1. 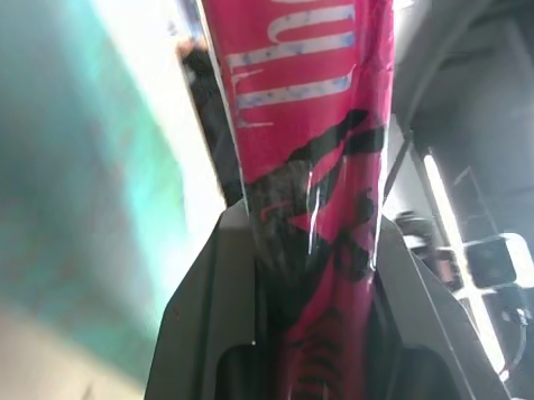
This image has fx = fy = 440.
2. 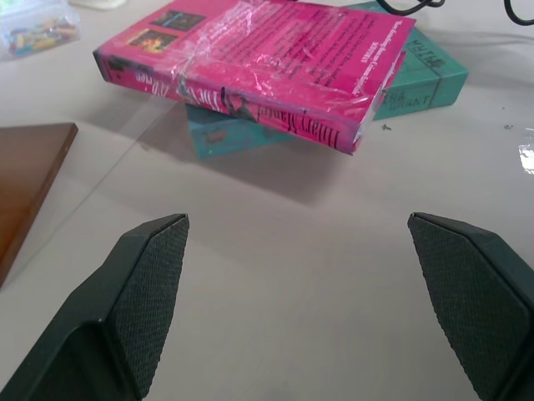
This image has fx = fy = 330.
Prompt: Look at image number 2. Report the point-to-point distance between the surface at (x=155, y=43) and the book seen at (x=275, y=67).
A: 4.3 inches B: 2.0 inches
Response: A: 4.3 inches

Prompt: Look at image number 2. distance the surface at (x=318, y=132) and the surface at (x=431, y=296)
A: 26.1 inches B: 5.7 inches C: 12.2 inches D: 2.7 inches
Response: B: 5.7 inches

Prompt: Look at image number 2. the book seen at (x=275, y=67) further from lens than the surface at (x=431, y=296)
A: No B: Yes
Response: B: Yes

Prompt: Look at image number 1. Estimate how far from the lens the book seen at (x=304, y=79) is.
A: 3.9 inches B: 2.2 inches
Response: B: 2.2 inches

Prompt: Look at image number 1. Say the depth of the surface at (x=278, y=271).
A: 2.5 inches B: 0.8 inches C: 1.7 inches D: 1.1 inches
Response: A: 2.5 inches

